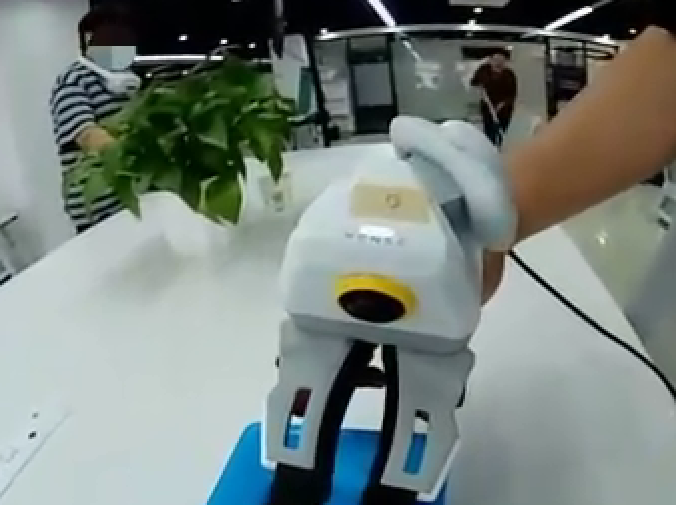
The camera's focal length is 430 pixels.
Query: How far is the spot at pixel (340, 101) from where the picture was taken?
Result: ~6.139 metres.
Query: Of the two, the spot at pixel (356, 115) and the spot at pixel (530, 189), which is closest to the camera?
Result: The spot at pixel (530, 189).
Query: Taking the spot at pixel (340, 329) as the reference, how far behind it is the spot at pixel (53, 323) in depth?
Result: ~0.366 metres.
